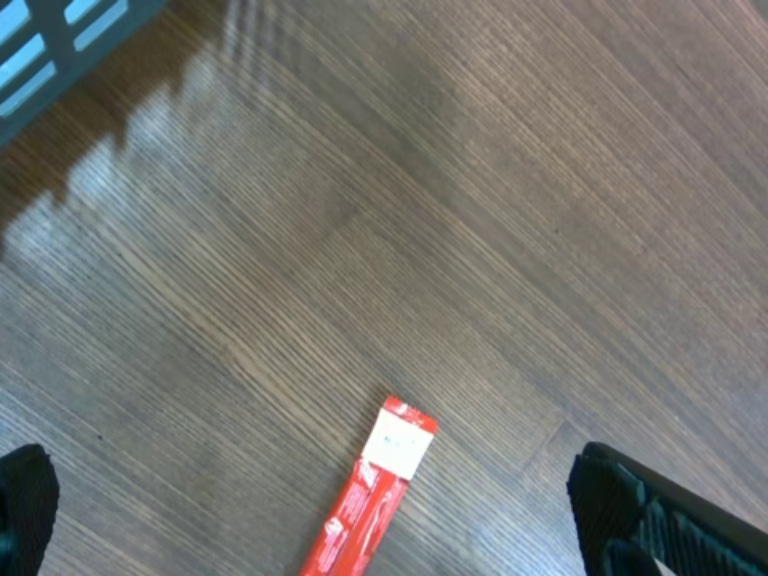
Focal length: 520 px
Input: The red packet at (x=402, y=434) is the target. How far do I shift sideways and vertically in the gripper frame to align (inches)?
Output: 1.7 to the right and 4.1 down
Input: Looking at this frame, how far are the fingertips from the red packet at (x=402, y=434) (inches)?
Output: 6.7
